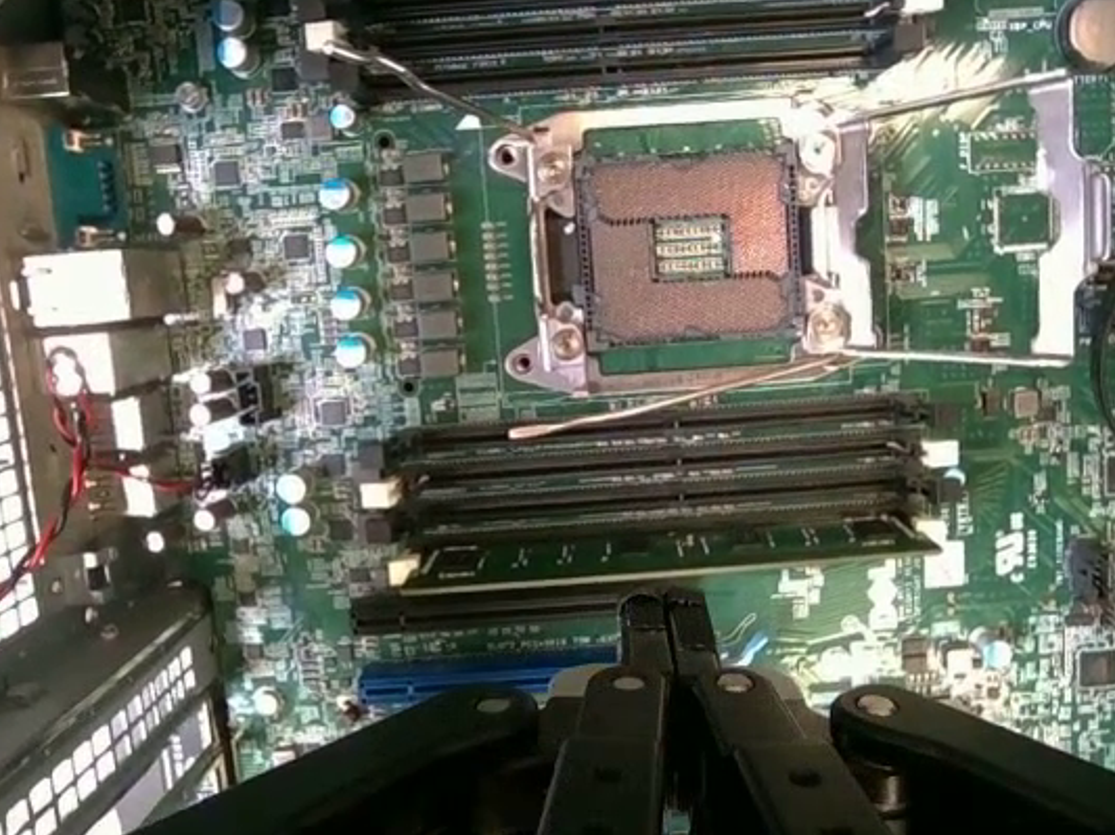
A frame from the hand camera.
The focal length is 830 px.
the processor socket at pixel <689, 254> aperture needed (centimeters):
5.7
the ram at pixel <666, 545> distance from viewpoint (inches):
8.6
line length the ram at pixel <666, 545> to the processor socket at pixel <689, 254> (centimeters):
7.8
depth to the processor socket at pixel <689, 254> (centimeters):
22.2
